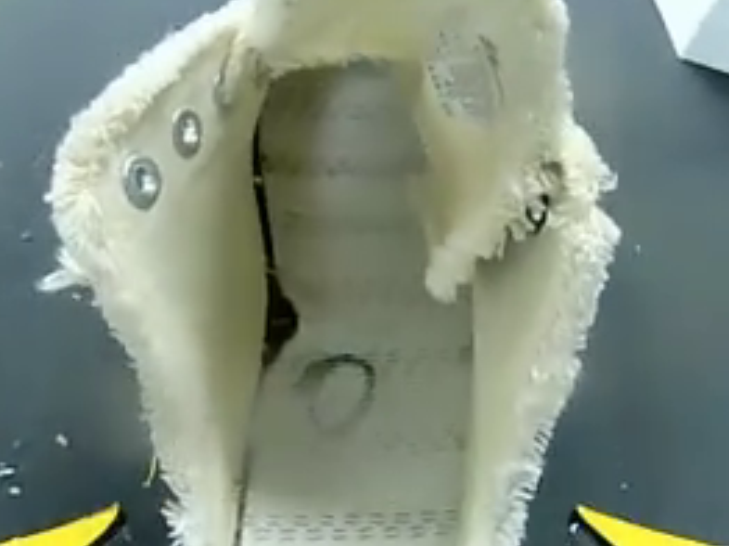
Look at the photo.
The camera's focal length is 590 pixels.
est. distance pixel 538,296 to the shoe at 351,213 (m): 0.103
lens-to-shoe at 351,213 distance (m): 0.199
closer one (pixel 518,207, pixel 627,23): pixel 518,207
pixel 326,469 depth estimate (m): 0.160
distance from pixel 532,62 to pixel 627,23 (m): 0.233
depth reading for pixel 285,505 (m): 0.155
